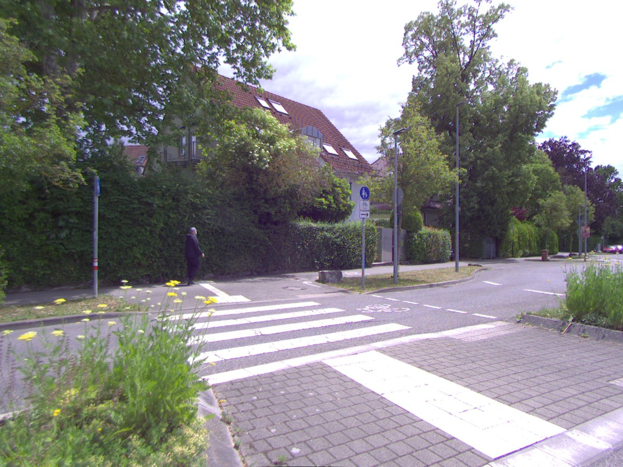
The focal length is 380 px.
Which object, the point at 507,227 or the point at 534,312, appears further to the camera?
the point at 507,227

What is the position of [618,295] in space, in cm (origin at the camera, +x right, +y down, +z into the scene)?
(513, 99, 649)

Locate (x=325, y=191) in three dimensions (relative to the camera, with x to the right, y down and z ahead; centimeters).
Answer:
(67, -200, 1905)

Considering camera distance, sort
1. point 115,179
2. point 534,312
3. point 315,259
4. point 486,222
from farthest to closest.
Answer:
point 486,222
point 315,259
point 115,179
point 534,312

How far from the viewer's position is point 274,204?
50.5 feet

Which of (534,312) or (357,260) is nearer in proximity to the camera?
(534,312)

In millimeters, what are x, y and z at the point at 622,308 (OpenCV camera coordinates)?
(4987, 1149, 6229)

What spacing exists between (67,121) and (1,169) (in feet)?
4.61

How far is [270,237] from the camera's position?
15.6m

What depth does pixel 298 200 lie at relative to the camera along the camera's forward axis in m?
16.3

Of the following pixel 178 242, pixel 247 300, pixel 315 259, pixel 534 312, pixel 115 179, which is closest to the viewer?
pixel 534 312

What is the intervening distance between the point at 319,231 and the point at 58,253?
1048 cm

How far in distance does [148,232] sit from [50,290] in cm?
304

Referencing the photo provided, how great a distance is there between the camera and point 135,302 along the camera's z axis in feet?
26.8

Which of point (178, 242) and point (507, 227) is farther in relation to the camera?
point (507, 227)

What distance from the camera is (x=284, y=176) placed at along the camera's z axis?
47.6 feet

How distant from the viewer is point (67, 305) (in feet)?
25.2

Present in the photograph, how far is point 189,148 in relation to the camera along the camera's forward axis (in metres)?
24.3

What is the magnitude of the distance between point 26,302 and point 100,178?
12.9ft

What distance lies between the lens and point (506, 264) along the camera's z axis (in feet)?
77.3

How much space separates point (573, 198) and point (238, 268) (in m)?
40.5

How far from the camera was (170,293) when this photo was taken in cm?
962

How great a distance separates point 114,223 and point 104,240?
525 millimetres
